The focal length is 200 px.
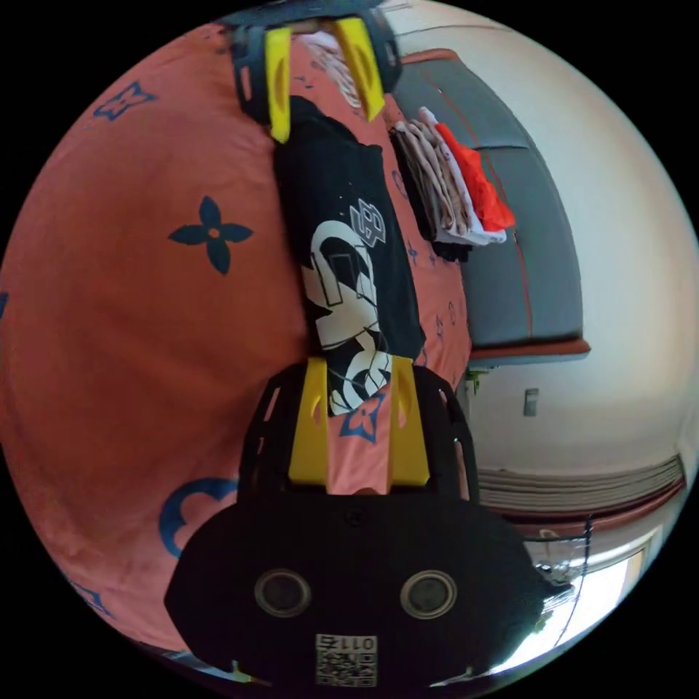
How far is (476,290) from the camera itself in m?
0.93

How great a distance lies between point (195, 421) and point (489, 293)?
121.5 cm

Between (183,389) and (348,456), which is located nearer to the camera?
(183,389)

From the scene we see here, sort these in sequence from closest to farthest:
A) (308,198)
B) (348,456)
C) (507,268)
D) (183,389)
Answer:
(183,389), (308,198), (348,456), (507,268)

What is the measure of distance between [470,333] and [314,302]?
1.11 metres

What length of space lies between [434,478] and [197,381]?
0.462ft

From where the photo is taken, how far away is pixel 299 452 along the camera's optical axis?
67 millimetres

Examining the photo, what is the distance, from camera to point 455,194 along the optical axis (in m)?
0.41

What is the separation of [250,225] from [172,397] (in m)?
0.14

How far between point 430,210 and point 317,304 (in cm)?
54.3

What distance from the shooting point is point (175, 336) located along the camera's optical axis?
0.325ft

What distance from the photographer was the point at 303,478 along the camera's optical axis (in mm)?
59

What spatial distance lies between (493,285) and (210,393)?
1.21 m

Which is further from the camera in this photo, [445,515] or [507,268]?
[507,268]

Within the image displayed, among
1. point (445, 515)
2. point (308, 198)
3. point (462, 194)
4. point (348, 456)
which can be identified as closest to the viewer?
point (445, 515)

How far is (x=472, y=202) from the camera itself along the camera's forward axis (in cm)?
39.9

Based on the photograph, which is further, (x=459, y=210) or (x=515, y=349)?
(x=515, y=349)

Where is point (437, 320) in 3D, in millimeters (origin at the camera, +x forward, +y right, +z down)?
(521, 232, -103)

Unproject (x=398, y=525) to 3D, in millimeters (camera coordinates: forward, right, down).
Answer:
(42, 12, 43)

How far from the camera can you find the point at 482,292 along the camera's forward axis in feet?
3.03

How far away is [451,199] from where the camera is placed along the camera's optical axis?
42.8 cm

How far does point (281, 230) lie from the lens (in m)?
0.16

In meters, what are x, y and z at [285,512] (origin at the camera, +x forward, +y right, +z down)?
(0.044, -0.018, 0.042)
